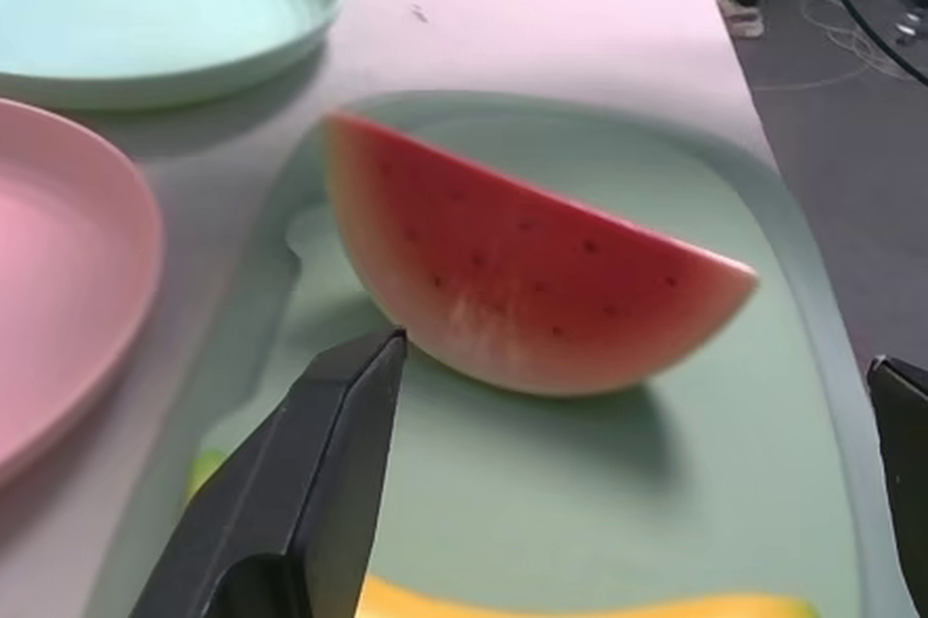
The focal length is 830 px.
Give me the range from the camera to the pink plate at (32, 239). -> In camera coordinates, the pink plate at (32, 239) has a depth of 27.8 centimeters.
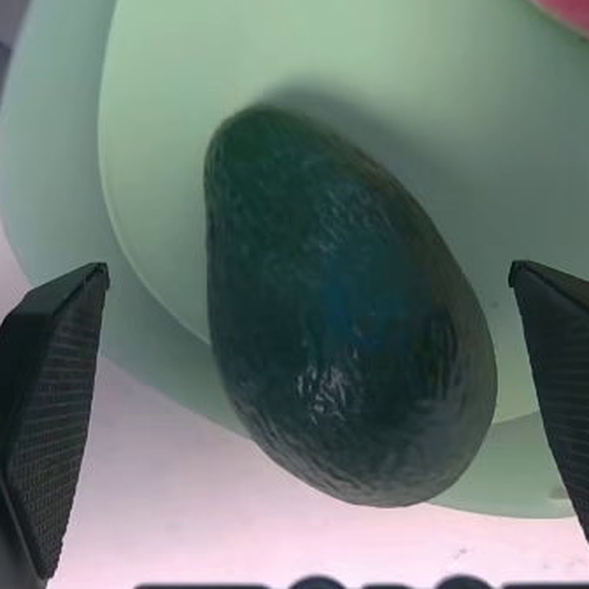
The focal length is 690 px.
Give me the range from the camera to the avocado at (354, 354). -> In camera coordinates, the avocado at (354, 354) has a depth of 12.1 centimeters.
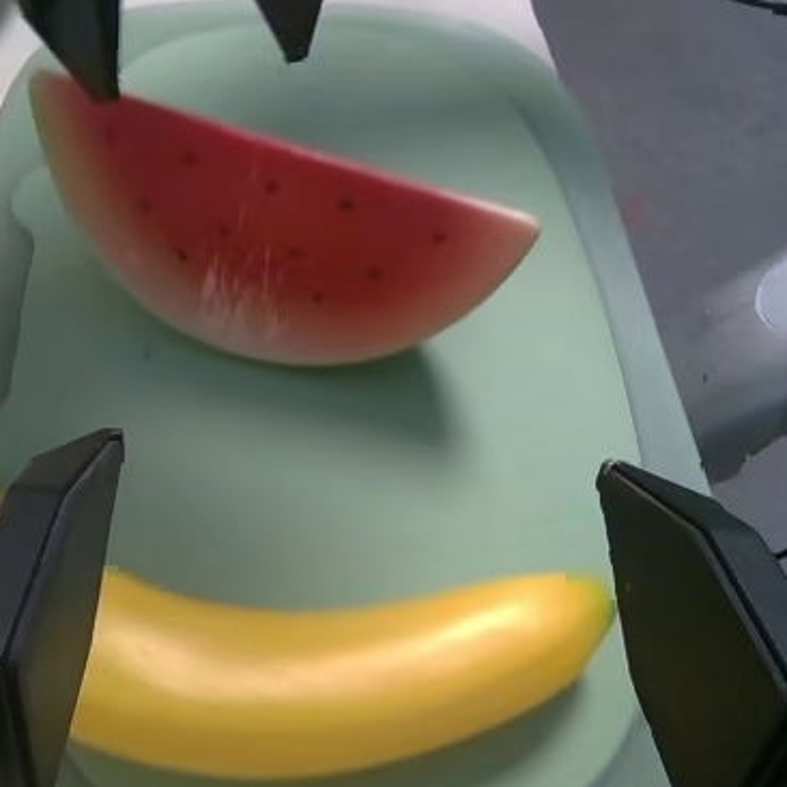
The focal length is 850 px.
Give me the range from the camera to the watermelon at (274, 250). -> In camera coordinates, the watermelon at (274, 250) has a depth of 22.6 centimeters.
